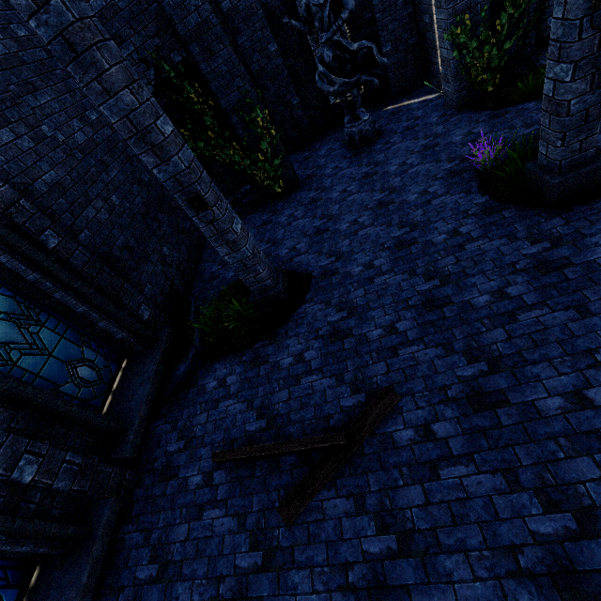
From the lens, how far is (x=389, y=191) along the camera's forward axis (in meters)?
6.75

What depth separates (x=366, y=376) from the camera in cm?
415

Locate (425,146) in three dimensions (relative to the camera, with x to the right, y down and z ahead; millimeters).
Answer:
(3025, -3704, 7250)

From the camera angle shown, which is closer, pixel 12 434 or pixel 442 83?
pixel 12 434

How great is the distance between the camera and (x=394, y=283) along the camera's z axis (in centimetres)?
498

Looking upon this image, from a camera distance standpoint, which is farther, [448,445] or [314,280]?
[314,280]

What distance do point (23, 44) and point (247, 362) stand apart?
730 centimetres

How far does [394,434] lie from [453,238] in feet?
11.0

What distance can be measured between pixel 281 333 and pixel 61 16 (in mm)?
4593

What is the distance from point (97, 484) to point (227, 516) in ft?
6.44

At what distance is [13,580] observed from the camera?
3.46 metres

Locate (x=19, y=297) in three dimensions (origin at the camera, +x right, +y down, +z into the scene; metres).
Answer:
(-4.21, -0.05, 4.50)

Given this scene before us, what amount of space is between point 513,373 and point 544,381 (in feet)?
0.90

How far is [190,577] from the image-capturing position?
3512 mm

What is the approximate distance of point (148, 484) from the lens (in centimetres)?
459

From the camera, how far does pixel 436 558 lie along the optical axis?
2.72 metres

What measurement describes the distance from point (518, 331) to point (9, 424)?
245 inches

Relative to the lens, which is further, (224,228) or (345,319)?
(345,319)

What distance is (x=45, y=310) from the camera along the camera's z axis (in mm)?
4770

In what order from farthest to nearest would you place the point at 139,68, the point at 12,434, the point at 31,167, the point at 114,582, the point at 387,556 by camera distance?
1. the point at 139,68
2. the point at 31,167
3. the point at 114,582
4. the point at 12,434
5. the point at 387,556

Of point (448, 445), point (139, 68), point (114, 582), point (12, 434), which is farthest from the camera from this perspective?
point (139, 68)

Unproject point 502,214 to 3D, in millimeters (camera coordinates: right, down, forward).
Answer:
(3299, -1401, 4898)

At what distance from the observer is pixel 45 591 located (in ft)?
11.4
